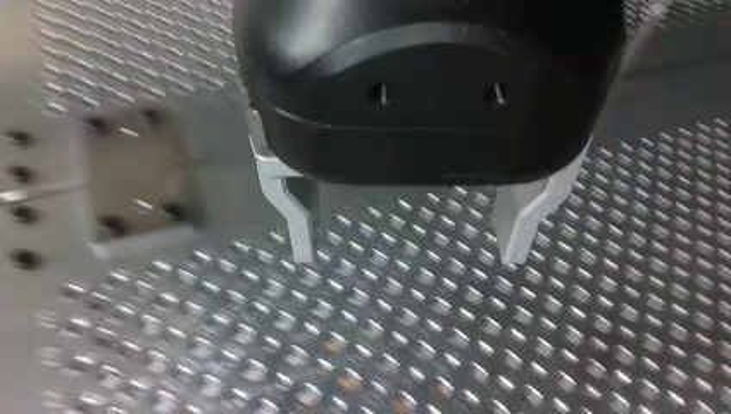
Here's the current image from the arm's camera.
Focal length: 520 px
> Is the surface at <156, 352> farther from the camera than the surface at <2, 188>, or is it the other way around?
The surface at <2, 188>
> Work out how far the surface at <449, 197> is from the camera's viewpoint.
12.9 inches
> dist the surface at <2, 188> to the surface at <388, 247>?
8.5 inches
